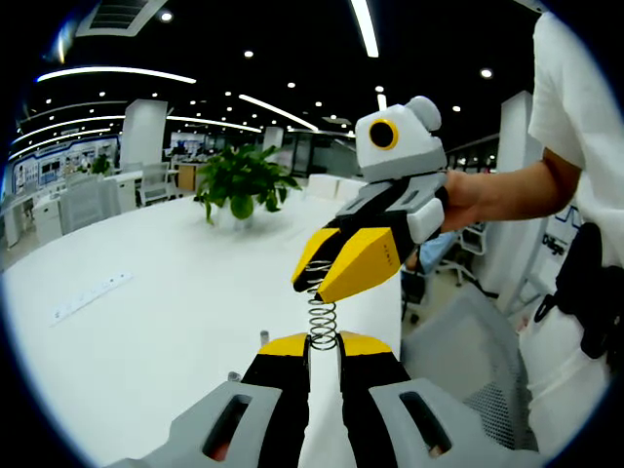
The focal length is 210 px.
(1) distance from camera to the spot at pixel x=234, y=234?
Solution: roughly 26.2 inches
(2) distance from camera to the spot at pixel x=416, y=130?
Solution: roughly 5.6 inches
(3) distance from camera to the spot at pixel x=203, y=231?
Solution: roughly 25.4 inches
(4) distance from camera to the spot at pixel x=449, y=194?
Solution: roughly 6.6 inches
